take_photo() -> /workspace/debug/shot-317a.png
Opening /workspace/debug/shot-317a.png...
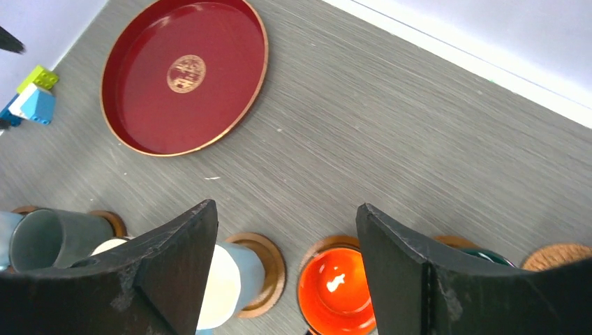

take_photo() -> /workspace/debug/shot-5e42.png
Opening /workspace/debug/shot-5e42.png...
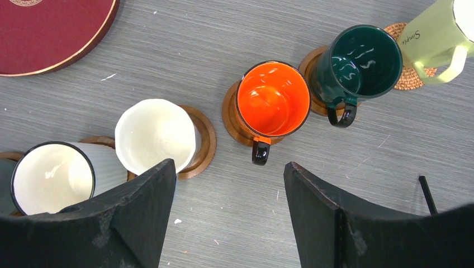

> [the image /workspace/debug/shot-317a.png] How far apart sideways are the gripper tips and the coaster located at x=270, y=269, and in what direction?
26 millimeters to the left to line up with the coaster located at x=270, y=269.
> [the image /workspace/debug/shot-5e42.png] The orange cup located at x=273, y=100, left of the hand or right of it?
Going by the photo, right.
